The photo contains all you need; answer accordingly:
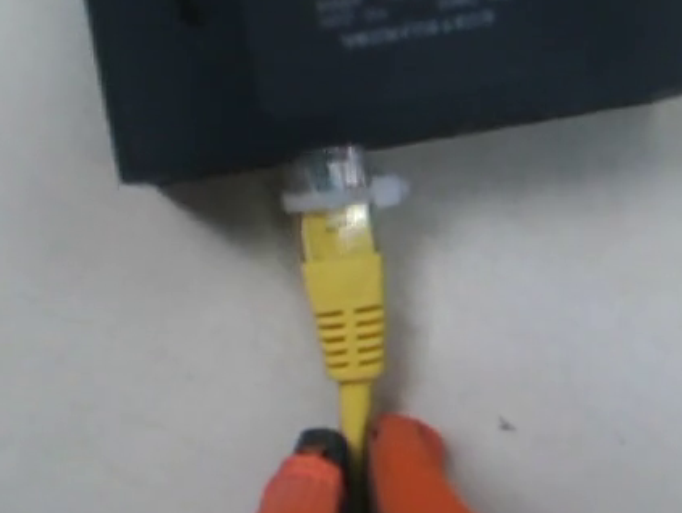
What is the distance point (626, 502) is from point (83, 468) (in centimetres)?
9.1

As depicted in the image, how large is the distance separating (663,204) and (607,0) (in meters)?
0.04

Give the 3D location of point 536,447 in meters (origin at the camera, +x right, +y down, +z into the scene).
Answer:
(0.033, 0.032, 0.133)

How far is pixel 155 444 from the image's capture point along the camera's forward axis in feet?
0.43

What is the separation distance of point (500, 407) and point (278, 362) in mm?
38

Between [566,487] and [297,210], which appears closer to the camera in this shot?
[297,210]

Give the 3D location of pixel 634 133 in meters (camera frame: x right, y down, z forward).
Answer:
(0.049, -0.020, 0.133)

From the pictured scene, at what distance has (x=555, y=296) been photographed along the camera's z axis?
13.3 cm

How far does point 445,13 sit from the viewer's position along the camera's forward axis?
0.11 metres

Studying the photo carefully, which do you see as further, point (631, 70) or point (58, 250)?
point (58, 250)

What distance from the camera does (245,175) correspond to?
12.9 cm

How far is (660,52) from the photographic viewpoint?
10.7 centimetres

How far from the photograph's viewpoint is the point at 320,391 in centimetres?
13.1

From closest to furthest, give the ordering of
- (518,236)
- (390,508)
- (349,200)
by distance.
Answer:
(390,508) < (349,200) < (518,236)

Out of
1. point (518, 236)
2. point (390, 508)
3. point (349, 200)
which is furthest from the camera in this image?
point (518, 236)

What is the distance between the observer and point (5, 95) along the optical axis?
12.7cm

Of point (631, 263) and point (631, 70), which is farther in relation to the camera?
point (631, 263)

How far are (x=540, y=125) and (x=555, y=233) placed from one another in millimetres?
18

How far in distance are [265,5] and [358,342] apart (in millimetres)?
48

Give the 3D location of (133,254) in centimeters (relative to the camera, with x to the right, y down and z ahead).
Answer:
(-3.4, 0.0, 12.9)

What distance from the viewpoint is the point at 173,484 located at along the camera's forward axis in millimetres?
130

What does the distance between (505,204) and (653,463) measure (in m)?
0.05

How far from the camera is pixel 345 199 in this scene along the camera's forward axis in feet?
0.36
